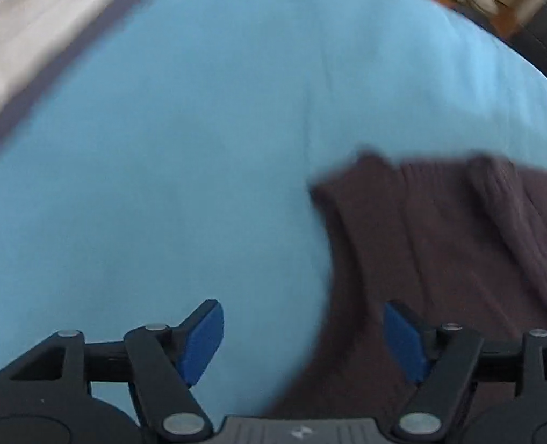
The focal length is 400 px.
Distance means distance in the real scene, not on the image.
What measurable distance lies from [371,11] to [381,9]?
0.013 m

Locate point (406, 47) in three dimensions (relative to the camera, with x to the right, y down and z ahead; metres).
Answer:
(0.105, -0.140, 0.287)

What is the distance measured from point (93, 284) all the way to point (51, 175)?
6.0cm

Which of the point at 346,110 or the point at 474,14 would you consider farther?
the point at 474,14

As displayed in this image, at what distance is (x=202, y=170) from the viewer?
199mm

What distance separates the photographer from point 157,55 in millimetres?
221

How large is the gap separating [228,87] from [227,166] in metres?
0.055

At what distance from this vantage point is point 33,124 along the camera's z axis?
18.1cm

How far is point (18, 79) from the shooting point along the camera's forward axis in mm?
189

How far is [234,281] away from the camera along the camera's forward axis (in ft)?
0.594

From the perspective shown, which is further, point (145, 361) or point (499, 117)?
point (499, 117)

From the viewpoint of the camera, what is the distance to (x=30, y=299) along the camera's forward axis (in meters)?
0.150

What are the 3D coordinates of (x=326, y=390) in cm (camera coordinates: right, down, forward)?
(2.4, 7.6, 16.9)

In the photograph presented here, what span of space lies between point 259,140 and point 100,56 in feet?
0.365

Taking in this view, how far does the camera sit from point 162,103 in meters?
0.209

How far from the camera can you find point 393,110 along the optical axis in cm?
25.3

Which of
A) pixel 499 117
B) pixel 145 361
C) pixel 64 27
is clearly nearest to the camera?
pixel 145 361

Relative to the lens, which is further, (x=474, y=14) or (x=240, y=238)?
(x=474, y=14)

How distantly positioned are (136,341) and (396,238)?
0.512 feet

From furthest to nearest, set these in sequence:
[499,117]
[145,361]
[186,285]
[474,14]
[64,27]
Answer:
1. [474,14]
2. [499,117]
3. [64,27]
4. [186,285]
5. [145,361]

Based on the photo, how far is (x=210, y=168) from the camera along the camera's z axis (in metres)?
0.201

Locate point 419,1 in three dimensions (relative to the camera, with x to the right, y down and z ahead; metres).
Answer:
(0.138, -0.215, 0.326)

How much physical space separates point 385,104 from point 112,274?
19.8cm
